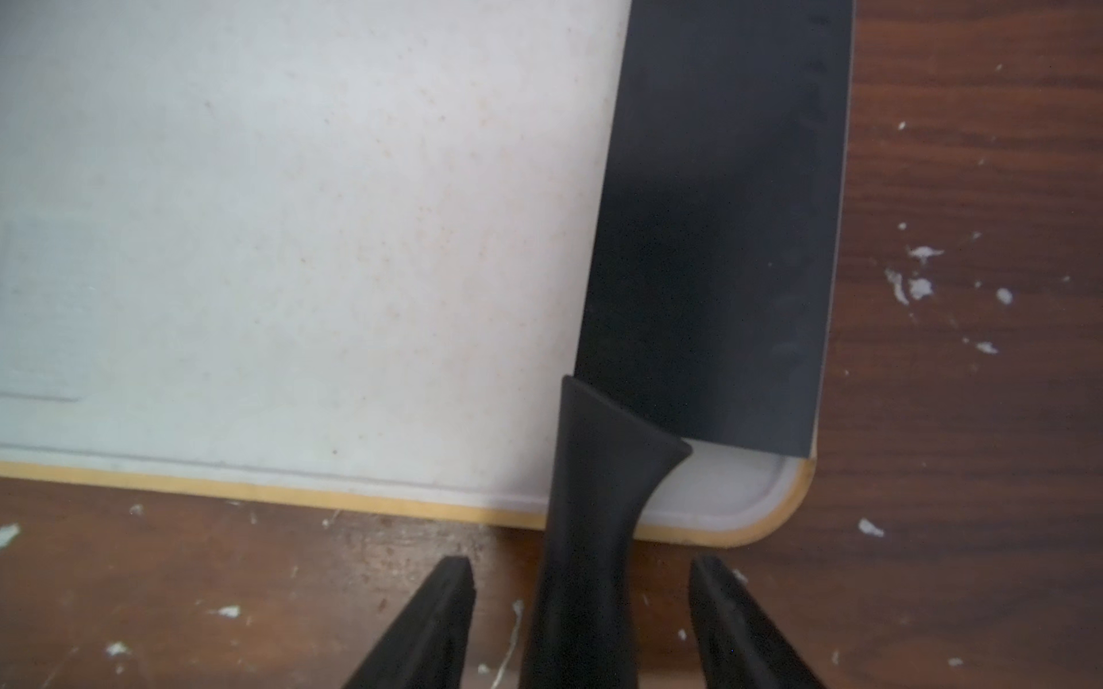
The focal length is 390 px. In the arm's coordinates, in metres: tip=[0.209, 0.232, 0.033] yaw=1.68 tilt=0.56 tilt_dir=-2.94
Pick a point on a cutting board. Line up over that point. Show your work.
Cutting board: at (300, 190)
Going straight down, the gripper lands at: (565, 565)
Offset right in the picture ~ -0.085 m
Offset up in the picture ~ 0.097 m
Picture right, in the arm's axes = (cos(yaw), sin(yaw)) = (cos(1.68), sin(1.68)) = (-0.109, 0.994)
Picture up, in the arm's axes = (-sin(yaw), cos(yaw)) = (-0.994, -0.109)
Move = offset right * picture right + offset up * picture up = -0.085 * (-0.109, 0.994) + 0.097 * (-0.994, -0.109) = (-0.087, -0.095) m
Target = tip + move = (0.209, 0.232) + (-0.087, -0.095) = (0.122, 0.137) m
Distance to move = sqrt((-0.087)**2 + (-0.095)**2) = 0.129 m
Lined up before the move (within 0.02 m)? 0.129 >= 0.02, so no
